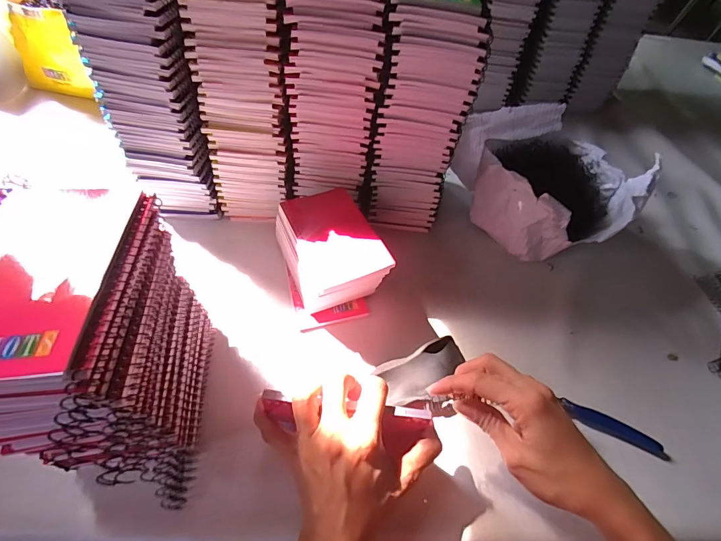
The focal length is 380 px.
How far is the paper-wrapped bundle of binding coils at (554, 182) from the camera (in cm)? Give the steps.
Edges: (450, 168), (660, 168)
Real span ≈ 29.8 cm
Apparent span = 660 - 450 = 210 px
Distance from the camera = focal length × real span / apparent span = 380 × 29.8 / 210 = 53.9 cm
